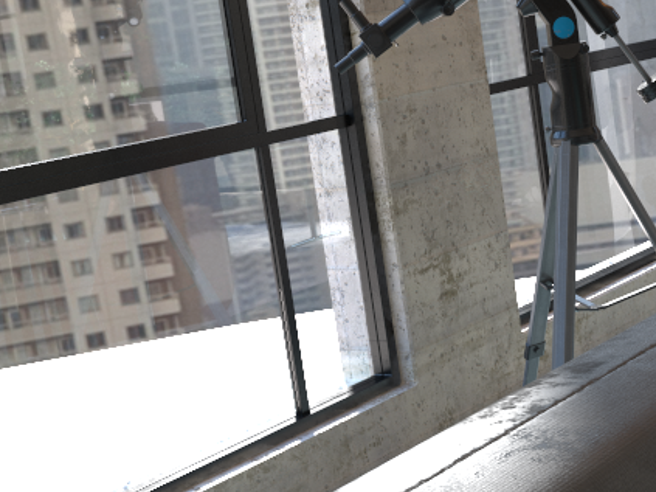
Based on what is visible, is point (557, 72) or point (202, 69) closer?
point (557, 72)

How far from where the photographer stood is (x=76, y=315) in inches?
103

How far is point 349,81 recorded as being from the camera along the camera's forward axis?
10.4 ft

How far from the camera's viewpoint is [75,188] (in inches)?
103

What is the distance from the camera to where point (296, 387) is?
306 centimetres

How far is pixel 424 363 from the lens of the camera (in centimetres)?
329

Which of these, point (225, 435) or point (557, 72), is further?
point (225, 435)

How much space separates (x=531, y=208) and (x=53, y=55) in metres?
1.60

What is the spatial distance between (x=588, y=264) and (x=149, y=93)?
5.58 ft

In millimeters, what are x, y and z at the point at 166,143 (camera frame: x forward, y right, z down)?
(2778, -316, -204)

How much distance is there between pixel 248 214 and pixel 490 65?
99 cm

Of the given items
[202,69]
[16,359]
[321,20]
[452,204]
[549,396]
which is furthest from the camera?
[452,204]

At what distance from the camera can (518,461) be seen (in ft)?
3.34

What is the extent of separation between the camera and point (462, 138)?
3412mm

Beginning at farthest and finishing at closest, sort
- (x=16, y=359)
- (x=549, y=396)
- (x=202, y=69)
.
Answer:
(x=202, y=69), (x=16, y=359), (x=549, y=396)

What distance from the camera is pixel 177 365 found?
2.81 m

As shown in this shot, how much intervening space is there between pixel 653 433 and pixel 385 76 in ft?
7.18

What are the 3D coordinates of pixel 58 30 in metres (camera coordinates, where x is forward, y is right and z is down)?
(2.60, -0.49, -0.40)

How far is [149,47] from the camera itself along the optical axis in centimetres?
276

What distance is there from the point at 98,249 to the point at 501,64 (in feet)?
4.70

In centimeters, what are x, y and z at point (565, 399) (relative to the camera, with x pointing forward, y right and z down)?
(115, 20, 13)

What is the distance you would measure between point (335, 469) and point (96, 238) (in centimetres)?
78

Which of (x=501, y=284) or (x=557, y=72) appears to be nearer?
(x=557, y=72)
